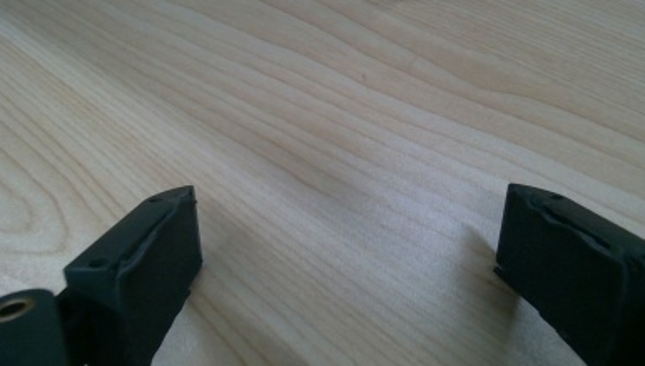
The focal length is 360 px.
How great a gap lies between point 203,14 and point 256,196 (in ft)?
0.288

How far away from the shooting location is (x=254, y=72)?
13.3cm

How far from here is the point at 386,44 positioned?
0.140 metres

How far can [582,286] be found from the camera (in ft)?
0.214

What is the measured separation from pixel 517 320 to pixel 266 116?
0.095m

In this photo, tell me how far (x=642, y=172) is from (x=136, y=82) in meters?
0.173

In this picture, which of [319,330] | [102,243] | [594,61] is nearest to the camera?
[102,243]

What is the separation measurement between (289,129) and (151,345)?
7.6 cm

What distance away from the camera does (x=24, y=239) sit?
0.103 m

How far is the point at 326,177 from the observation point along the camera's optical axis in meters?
0.113

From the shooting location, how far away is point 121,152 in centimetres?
11.6

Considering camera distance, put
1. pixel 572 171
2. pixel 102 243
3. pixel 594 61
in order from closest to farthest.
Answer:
pixel 102 243
pixel 572 171
pixel 594 61

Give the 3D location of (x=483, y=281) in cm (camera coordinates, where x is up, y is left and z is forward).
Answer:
(-2.7, -4.4, 9.9)

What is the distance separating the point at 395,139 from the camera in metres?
0.120

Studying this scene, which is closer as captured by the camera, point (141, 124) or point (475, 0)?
point (141, 124)

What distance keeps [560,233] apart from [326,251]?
0.056 metres

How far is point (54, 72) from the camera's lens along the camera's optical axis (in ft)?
0.433

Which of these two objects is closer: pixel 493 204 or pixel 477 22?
pixel 493 204

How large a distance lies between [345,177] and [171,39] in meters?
0.091

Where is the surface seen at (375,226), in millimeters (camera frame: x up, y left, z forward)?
(-13, -15, 106)

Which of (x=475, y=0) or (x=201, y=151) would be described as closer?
(x=201, y=151)

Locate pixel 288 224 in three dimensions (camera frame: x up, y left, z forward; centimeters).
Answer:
(-1.2, 1.0, 10.6)

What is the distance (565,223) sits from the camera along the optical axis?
0.068m
